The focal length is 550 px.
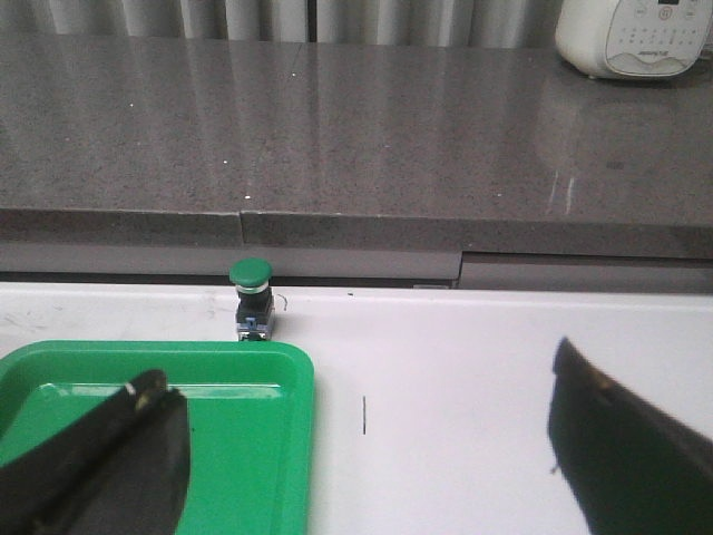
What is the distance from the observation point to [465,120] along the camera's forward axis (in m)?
0.744

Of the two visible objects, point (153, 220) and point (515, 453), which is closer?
point (515, 453)

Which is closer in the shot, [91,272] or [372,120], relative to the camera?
[91,272]

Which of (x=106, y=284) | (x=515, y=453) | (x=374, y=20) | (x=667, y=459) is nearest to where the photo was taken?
(x=667, y=459)

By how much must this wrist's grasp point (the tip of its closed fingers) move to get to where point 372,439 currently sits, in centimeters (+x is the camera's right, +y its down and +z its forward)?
(1.2, 11.4, 31.8)

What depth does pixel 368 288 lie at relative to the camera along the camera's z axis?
590 millimetres

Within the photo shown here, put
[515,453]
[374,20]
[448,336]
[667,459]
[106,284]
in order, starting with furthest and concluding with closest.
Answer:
[374,20]
[106,284]
[448,336]
[515,453]
[667,459]

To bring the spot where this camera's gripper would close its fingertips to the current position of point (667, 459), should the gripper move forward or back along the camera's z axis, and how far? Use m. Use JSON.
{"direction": "back", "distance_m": 0.041}

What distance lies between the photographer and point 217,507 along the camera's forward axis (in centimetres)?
38.4

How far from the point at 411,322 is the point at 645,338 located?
0.225 meters

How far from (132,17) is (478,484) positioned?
40.29 inches

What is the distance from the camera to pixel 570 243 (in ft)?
1.801

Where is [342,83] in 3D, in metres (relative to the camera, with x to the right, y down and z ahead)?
(-0.017, -0.268, 0.861)

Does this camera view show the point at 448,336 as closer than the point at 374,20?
Yes

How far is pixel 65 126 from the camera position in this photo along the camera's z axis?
2.262 feet

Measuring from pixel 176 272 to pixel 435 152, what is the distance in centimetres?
32.8

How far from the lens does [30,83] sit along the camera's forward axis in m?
0.816

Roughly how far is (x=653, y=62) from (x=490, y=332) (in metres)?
0.574

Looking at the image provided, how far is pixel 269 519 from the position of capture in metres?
0.378

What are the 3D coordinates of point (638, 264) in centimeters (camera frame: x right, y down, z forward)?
(29.8, 1.1, 57.6)

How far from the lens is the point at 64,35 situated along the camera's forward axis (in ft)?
3.388

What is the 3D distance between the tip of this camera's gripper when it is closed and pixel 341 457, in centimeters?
32.9

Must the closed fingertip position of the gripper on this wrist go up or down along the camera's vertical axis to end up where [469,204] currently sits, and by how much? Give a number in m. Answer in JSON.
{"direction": "up", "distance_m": 0.083}

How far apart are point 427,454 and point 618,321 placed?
0.858ft

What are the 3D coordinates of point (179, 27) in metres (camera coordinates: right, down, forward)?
(-0.335, -0.440, 1.070)

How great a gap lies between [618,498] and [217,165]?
57.6 cm

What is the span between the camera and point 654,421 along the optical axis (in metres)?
0.086
